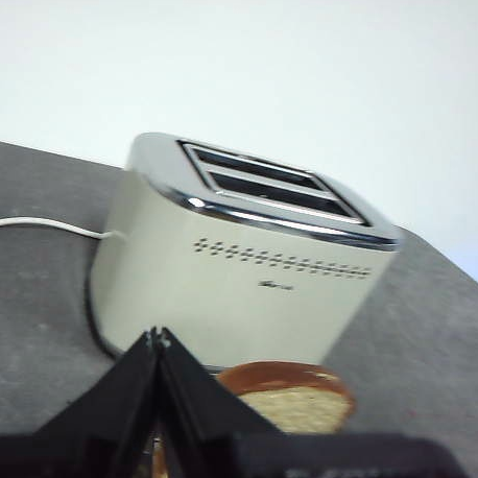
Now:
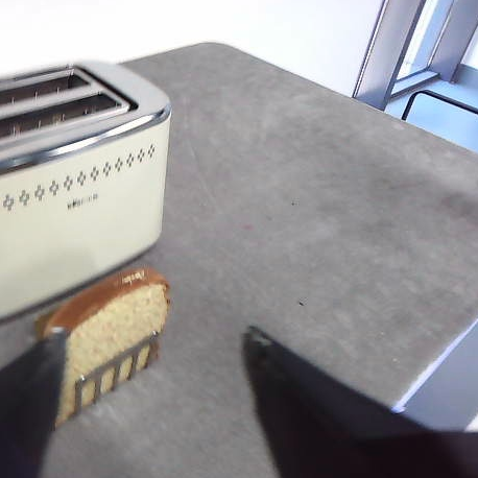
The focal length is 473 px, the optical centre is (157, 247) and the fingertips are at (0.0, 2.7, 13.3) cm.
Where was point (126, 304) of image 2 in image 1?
[305, 402]
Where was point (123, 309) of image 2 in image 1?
[298, 406]
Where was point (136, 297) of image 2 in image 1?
[317, 401]
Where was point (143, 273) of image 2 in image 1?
[337, 380]
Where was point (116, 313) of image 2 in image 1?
[289, 406]
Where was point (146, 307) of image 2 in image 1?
[318, 420]
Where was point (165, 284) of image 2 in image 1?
[352, 405]
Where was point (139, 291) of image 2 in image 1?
[325, 396]
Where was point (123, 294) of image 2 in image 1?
[310, 389]
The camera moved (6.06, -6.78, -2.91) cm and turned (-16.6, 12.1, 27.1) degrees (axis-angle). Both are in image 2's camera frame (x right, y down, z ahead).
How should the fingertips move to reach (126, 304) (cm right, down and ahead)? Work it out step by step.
Match in image 1: (305, 402)
Lens distortion: small
Corrected for the turn = (305, 402) rotated by (16.6, -12.1, -27.1) degrees = (219, 206)
Shift in y = 206 − 304 = -98 px
Pixels from centre = 206 − 247 = -41 px
Depth = (focal length × move down − pixels from centre × move ahead) / shift = (473 × (-6.78) − (-41) × (-2.91)) / (-98) = (-3206.94 − 119.31) / (-98) = -3326.25 / (-98) = 33.9 cm
Right of the camera = (x − centre x) × depth / focal length = (126 − 157) × 33.9 / 473 = -2.2 cm
Down from the camera = (y − centre y) × depth / focal length = (304 − 247) × 33.9 / 473 = 4.1 cm
From the fingertips = (right, down, depth) − fingertips = (-2.2, 4.1, 33.9) − (0.0, 2.7, 13.3) = (-2.2, 1.4, 20.6) cm
Between the fingers? no
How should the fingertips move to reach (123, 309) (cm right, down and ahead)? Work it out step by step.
Match in image 1: (298, 406)
Lens distortion: small
Corrected for the turn = (298, 406) rotated by (16.6, -12.1, -27.1) degrees = (215, 212)
Shift in y = 212 − 309 = -97 px
Pixels from centre = 212 − 247 = -35 px
Depth = (focal length × move down − pixels from centre × move ahead) / shift = (473 × (-6.78) − (-35) × (-2.91)) / (-97) = (-3206.94 − 101.85) / (-97) = -3308.79 / (-97) = 34.1 cm
Right of the camera = (x − centre x) × depth / focal length = (123 − 157) × 34.1 / 473 = -2.5 cm
Down from the camera = (y − centre y) × depth / focal length = (309 − 247) × 34.1 / 473 = 4.5 cm
From the fingertips = (right, down, depth) − fingertips = (-2.5, 4.5, 34.1) − (0.0, 2.7, 13.3) = (-2.5, 1.8, 20.8) cm
Between the fingers? no
